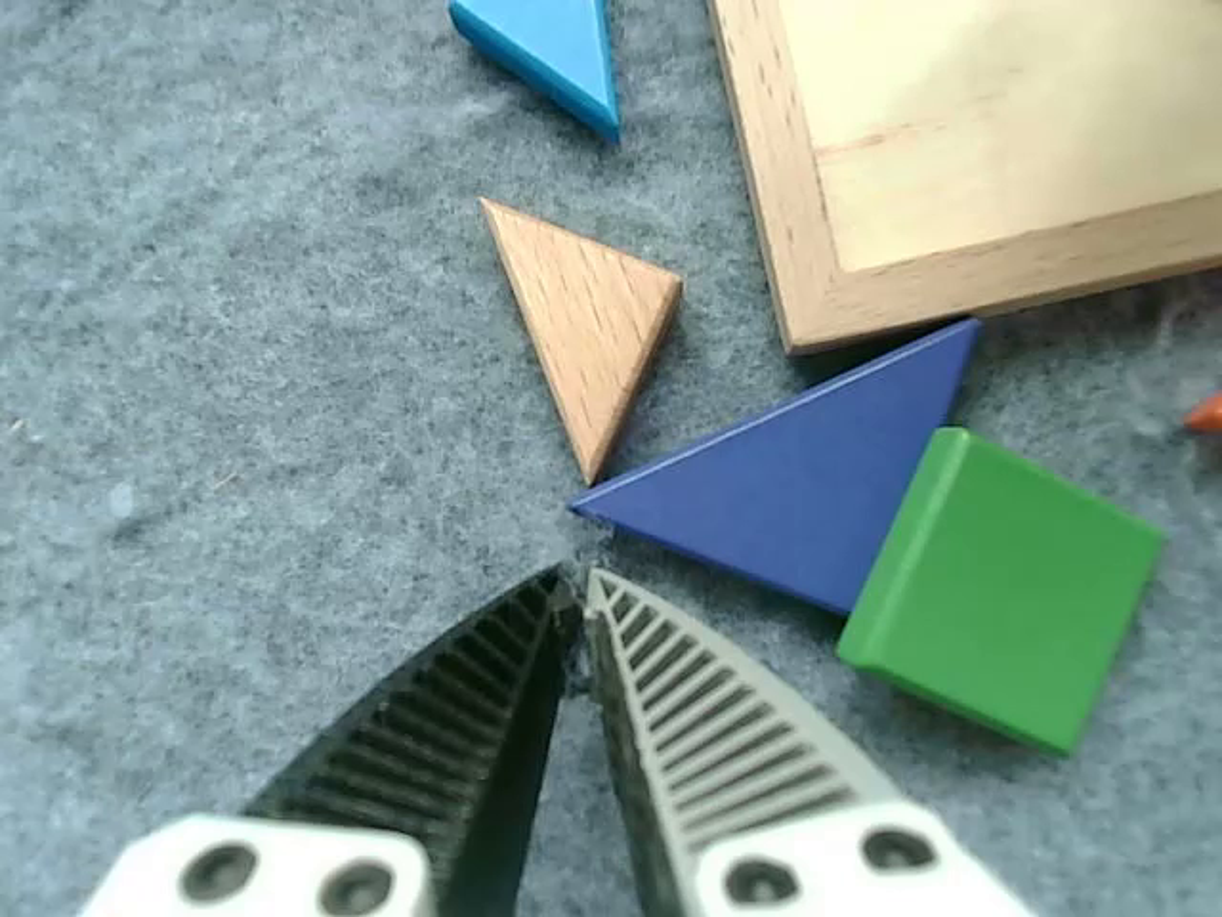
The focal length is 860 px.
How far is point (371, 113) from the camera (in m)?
0.146
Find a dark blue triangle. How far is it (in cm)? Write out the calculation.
Position in the image: (802, 480)
Edges: (772, 411), (857, 595)
Span in the image = √((857 − 772)² + (595 − 411)²) = 203 px
Physical span ≈ 2.9 cm
Depth = focal length × physical span / span in the image = 860 × 2.9 / 203 = 12.3 cm
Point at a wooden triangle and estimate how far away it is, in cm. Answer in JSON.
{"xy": [589, 325], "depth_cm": 13.2}
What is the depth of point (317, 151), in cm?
14.6
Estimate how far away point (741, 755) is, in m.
0.087
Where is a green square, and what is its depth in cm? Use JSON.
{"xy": [1003, 583], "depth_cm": 11.8}
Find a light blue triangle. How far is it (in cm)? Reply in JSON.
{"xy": [545, 46], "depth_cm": 13.6}
